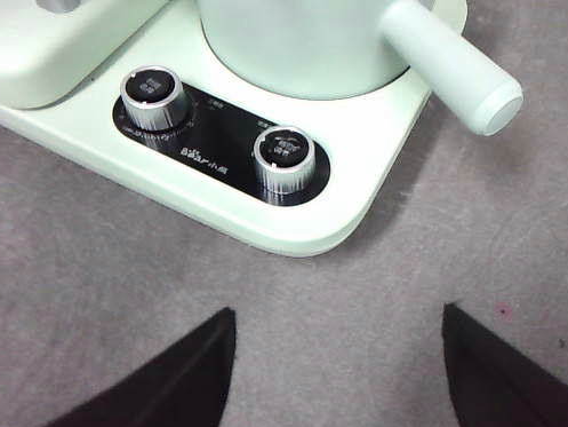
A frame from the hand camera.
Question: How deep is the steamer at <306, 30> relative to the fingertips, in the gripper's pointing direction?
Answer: ~18.3 centimetres

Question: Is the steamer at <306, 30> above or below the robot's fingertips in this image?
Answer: Above

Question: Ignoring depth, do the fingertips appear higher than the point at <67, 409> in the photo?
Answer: Yes

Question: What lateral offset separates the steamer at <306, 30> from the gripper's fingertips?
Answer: Left 1.7 centimetres

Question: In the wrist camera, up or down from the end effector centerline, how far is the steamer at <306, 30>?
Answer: Up 5.7 centimetres

